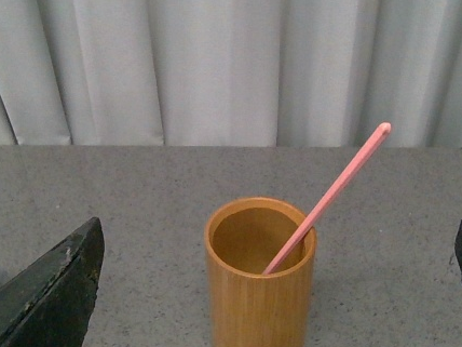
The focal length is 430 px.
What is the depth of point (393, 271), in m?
0.440
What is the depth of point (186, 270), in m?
0.443
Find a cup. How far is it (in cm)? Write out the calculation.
Location: (260, 310)
Edges: (209, 291), (310, 291)
Size in the image = 310 - 209 = 101 px
Physical size: about 7.1 cm
Depth = focal length * physical size / size in the image = 430 * 7.1 / 101 = 30.2 cm
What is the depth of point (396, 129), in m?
0.663
